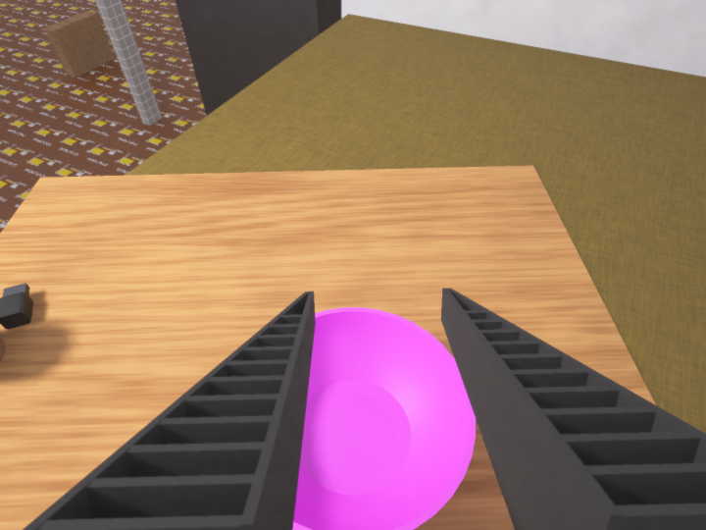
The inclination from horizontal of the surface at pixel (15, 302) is 1 degree.
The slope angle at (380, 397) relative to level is 3 degrees.
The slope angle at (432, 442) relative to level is 45 degrees.
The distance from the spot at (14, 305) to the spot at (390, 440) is 276 mm.
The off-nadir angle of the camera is 42 degrees.
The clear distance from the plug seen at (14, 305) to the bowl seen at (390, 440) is 184 mm.
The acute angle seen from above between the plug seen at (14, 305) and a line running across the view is 68 degrees.
